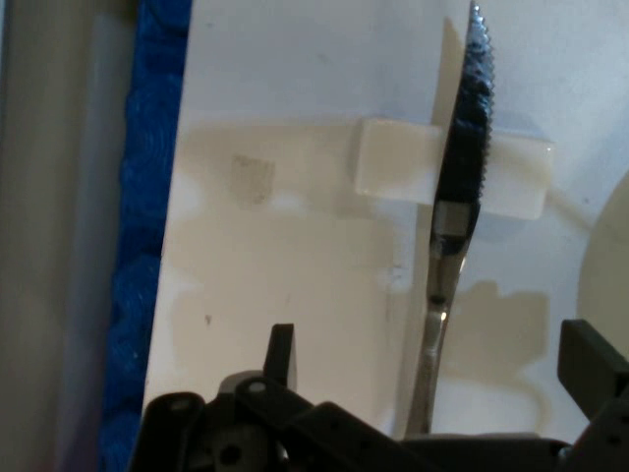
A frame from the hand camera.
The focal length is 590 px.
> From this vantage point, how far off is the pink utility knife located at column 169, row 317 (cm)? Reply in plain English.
I don't see any pink utility knife in this image.
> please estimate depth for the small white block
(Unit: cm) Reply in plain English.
Roughly 24.0 cm.
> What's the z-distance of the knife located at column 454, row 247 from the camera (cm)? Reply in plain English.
Around 24.7 cm.
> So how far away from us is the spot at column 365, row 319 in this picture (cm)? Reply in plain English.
The depth is 26.7 cm.
